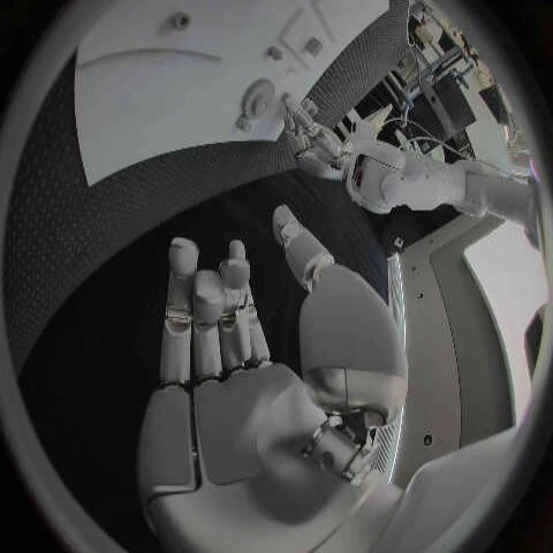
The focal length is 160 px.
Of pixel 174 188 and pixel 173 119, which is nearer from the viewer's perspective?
pixel 173 119

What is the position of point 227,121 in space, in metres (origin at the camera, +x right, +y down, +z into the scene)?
(-0.069, -0.194, 0.192)

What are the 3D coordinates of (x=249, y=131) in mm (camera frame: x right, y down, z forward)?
(-43, -224, 251)

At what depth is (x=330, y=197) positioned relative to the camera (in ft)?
6.453

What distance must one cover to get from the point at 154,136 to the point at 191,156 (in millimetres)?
82

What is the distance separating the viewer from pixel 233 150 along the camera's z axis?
26.9 cm

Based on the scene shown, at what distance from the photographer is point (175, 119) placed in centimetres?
12.6

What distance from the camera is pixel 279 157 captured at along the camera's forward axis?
0.456m

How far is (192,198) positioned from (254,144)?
0.167 m

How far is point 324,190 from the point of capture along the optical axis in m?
1.916

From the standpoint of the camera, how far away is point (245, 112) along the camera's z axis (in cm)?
18.8

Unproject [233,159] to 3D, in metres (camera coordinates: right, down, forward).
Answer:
(-0.084, -0.202, 0.296)

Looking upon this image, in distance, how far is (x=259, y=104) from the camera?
0.180m

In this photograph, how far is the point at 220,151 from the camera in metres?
0.243

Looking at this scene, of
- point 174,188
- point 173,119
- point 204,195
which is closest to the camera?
point 173,119

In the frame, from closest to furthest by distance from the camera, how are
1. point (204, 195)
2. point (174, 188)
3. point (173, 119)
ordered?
1. point (173, 119)
2. point (174, 188)
3. point (204, 195)

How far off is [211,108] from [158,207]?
16.2 centimetres

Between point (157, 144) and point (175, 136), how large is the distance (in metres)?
0.026

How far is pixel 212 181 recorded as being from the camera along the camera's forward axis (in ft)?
0.992

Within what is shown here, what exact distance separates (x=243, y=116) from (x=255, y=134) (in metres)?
0.077

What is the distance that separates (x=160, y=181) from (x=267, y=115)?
0.718 ft
